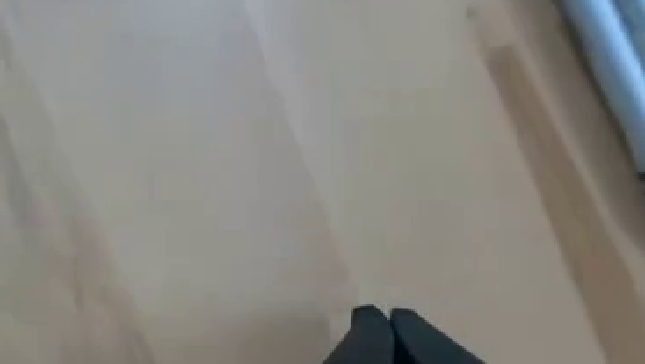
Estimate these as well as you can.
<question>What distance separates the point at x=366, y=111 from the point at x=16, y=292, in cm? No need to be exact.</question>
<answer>9</answer>
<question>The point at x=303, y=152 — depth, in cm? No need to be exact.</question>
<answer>12</answer>
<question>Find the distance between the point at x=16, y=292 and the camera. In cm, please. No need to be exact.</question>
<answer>12</answer>
